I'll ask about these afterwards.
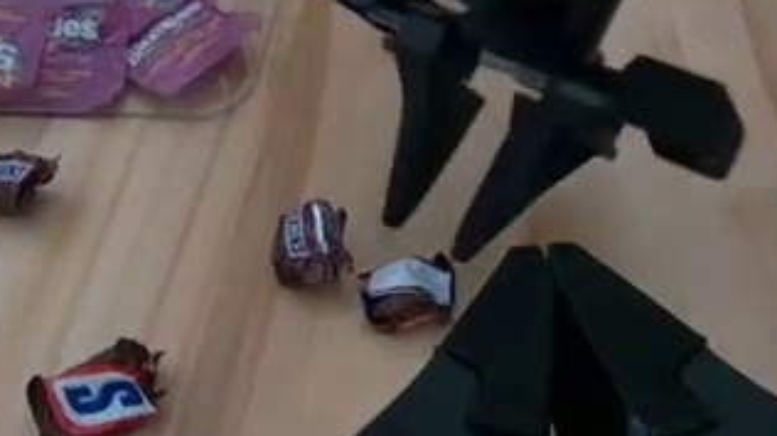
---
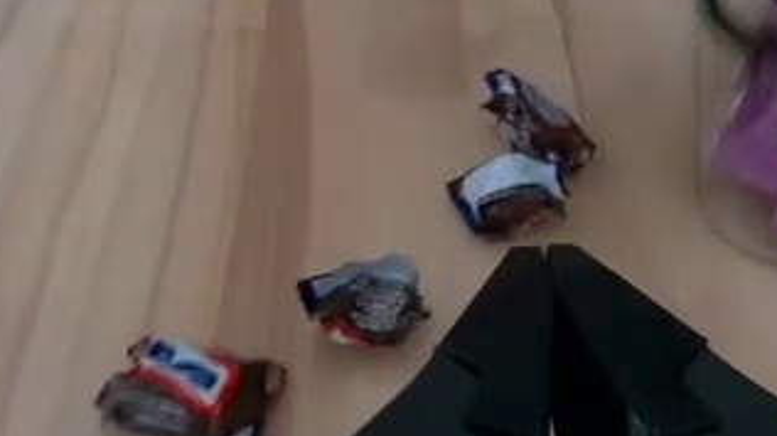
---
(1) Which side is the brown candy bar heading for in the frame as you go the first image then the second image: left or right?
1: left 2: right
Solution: 2: right
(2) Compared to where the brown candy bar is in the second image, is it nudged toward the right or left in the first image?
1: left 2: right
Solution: 1: left
